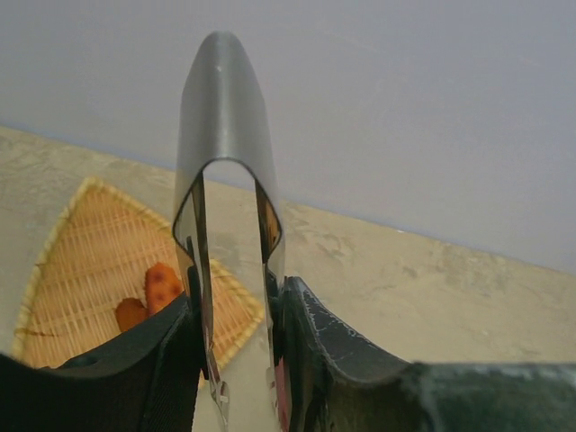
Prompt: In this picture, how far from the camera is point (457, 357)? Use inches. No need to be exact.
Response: approximately 21 inches

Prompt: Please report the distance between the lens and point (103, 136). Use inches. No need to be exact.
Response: approximately 18 inches

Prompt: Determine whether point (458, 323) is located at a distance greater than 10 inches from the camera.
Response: yes

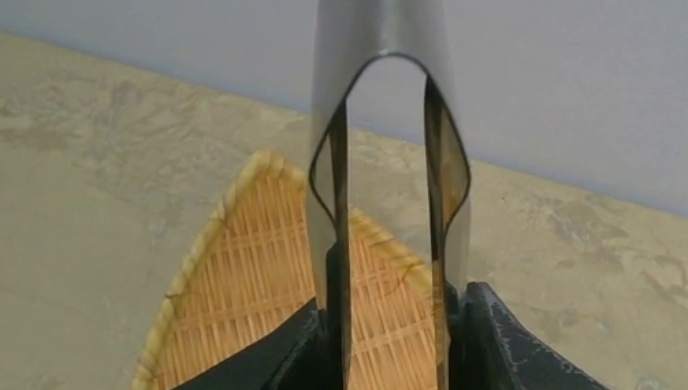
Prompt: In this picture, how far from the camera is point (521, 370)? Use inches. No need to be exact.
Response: approximately 3 inches

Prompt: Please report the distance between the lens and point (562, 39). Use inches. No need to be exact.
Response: approximately 13 inches

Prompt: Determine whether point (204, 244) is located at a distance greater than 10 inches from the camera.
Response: yes

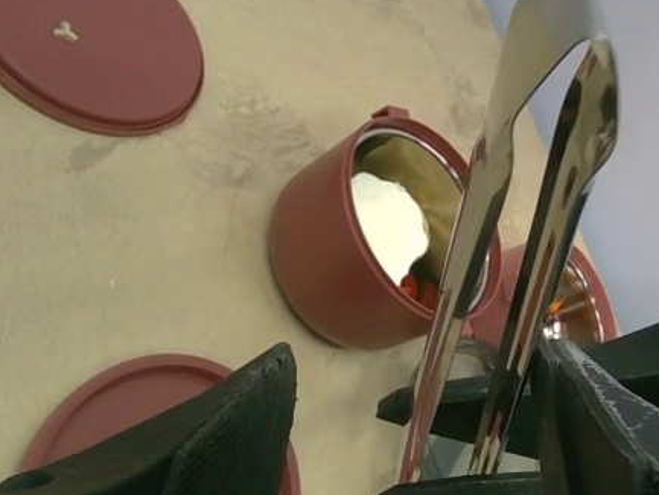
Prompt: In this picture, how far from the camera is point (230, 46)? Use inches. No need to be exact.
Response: approximately 20 inches

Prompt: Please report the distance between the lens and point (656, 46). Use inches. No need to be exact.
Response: approximately 29 inches

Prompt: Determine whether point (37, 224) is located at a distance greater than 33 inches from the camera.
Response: no

